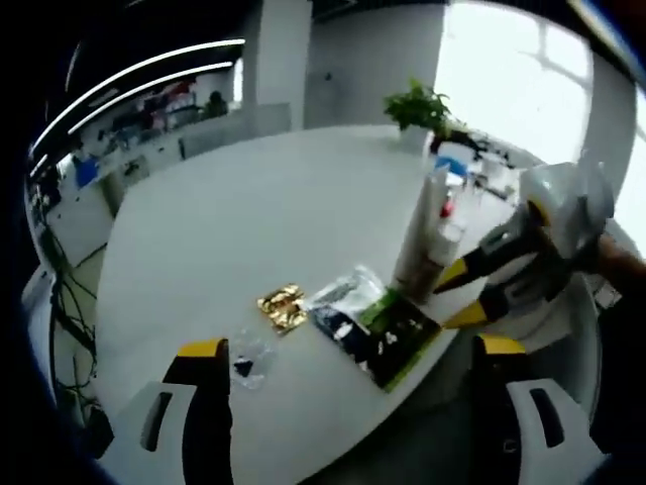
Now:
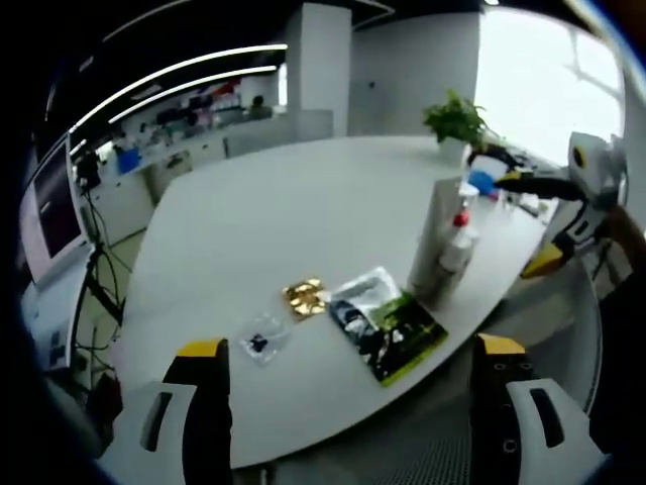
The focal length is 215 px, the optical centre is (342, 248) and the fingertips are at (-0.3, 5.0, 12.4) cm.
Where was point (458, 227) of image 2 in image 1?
[445, 219]
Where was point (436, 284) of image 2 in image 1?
[424, 278]
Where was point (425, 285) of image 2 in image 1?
[411, 280]
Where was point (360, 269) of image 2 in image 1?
[339, 270]
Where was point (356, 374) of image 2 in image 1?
[354, 384]
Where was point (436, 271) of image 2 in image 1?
[424, 265]
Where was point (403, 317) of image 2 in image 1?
[393, 316]
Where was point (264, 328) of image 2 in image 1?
[246, 348]
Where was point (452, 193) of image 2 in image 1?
[440, 184]
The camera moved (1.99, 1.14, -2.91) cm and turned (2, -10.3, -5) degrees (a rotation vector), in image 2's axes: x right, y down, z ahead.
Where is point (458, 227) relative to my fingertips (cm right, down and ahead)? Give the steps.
Match in image 1: (445, 219)
Lens distortion: too large to triangulate
Estimated depth: about 24.4 cm
Right of the camera: about 14.7 cm
Down from the camera: about -2.7 cm
From the fingertips = (right, down, depth) - fingertips = (14.7, -2.7, 24.4) - (-0.3, 5.0, 12.4) = (15.0, -7.7, 12.0) cm
If I closed now, would that point be between the fingertips? no
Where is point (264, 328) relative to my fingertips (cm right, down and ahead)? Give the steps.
Match in image 1: (246, 348)
Lens distortion: too large to triangulate
Estimated depth: about 26.4 cm
Right of the camera: about -10.7 cm
Down from the camera: about 10.9 cm
From the fingertips = (right, down, depth) - fingertips = (-10.7, 10.9, 26.4) - (-0.3, 5.0, 12.4) = (-10.4, 5.9, 14.0) cm
If I closed now, would that point be between the fingertips? no
